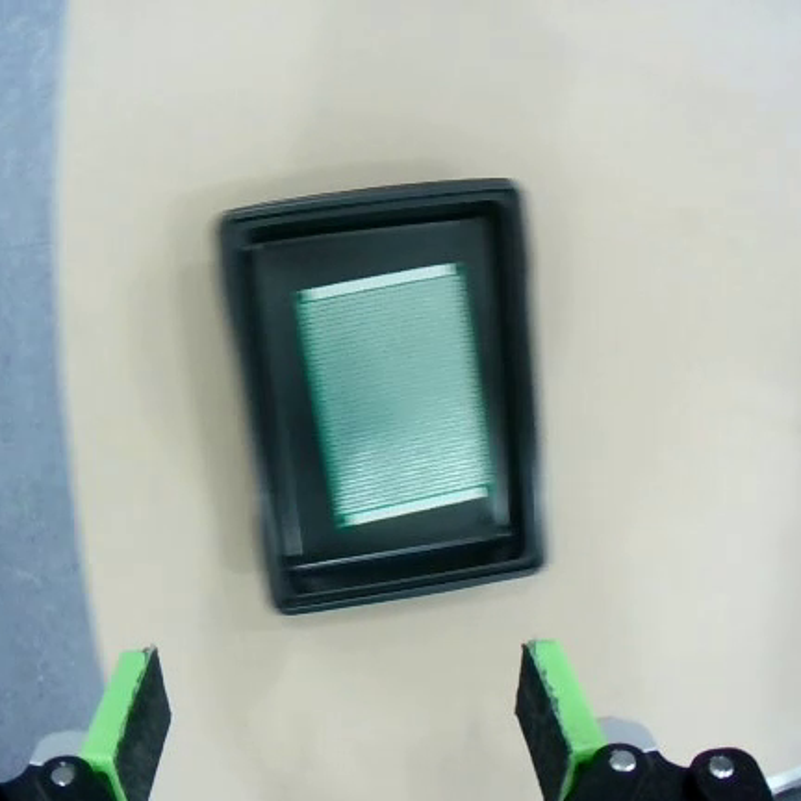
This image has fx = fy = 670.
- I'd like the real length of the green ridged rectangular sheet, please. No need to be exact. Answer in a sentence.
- Judging from the image, the green ridged rectangular sheet is about 5 inches long.
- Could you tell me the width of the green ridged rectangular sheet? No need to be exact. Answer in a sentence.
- From the image, the width of the green ridged rectangular sheet is estimated at 3 inches.
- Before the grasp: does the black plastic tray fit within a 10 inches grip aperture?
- yes
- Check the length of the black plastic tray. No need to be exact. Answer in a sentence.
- Along its longest axis, the black plastic tray measures 7 inches.
